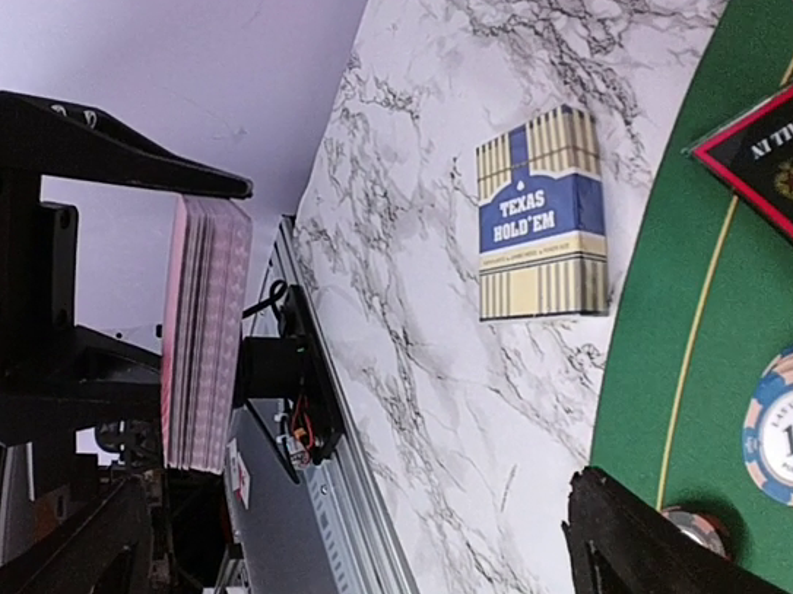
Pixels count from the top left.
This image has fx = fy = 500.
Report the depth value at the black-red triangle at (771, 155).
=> 12 cm
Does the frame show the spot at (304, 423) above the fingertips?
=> yes
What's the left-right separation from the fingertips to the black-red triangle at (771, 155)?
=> right by 13 cm
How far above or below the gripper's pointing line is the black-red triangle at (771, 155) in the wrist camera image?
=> up by 6 cm
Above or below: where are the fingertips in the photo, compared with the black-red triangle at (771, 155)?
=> below
